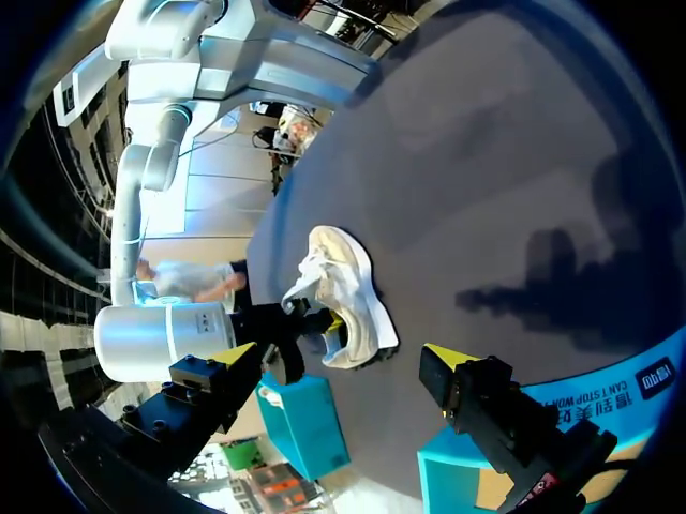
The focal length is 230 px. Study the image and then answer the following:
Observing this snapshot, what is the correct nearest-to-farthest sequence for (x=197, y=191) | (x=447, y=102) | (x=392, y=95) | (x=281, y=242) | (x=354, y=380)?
(x=447, y=102), (x=392, y=95), (x=354, y=380), (x=281, y=242), (x=197, y=191)

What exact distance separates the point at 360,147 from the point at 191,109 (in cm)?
60.1

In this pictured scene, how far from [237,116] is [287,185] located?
8.739 feet

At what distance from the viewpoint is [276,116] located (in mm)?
2276

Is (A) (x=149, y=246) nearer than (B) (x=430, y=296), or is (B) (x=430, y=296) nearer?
(B) (x=430, y=296)

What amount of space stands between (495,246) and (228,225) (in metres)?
2.49

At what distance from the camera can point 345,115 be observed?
1.496 feet

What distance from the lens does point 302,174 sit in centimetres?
62.8

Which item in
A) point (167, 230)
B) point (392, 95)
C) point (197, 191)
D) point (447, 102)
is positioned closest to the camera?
point (447, 102)

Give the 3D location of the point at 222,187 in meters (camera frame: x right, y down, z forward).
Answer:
(-1.396, -0.878, 2.309)

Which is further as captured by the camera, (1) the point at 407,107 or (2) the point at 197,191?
(2) the point at 197,191

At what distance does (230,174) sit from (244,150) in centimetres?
43.8

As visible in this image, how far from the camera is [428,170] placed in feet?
1.00

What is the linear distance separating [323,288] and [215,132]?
3161 mm

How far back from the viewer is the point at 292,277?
2.289 feet

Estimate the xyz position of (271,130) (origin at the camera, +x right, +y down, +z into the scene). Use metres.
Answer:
(-0.889, -1.700, 2.458)

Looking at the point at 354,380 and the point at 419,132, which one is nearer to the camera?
the point at 419,132

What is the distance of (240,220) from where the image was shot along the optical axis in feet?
7.68

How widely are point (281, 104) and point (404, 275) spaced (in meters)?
2.71

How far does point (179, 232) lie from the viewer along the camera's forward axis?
6.164ft

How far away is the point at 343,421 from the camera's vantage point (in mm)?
498

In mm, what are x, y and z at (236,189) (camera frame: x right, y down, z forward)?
(-1256, -882, 2417)

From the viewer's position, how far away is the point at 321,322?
1.152 ft
